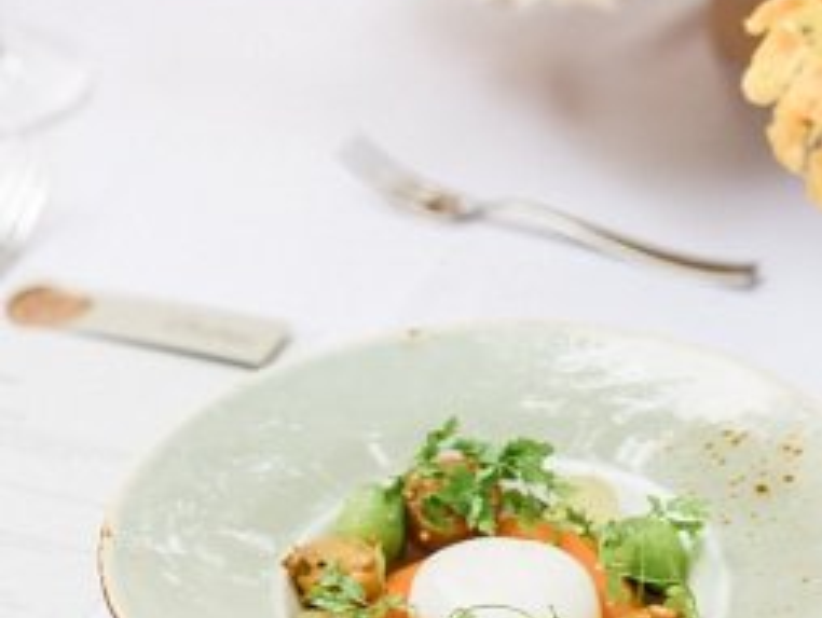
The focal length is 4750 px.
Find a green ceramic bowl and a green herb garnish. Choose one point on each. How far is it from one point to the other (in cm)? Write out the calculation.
Green ceramic bowl: pixel (593, 415), depth ≈ 158.9 cm
Green herb garnish: pixel (487, 480), depth ≈ 152.4 cm
Difference across the image ≈ 3.6 cm
Depth difference = 158.9 − 152.4 = 6.5 cm
Straight-line distance = √(difference across the image² + depth difference²) = √(3.6² + 6.5²) = 7.4 cm
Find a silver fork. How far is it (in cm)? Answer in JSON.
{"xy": [525, 218], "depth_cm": 177.7}
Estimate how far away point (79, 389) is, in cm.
166.7
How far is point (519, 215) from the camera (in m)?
1.778
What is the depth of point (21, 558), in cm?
157.6
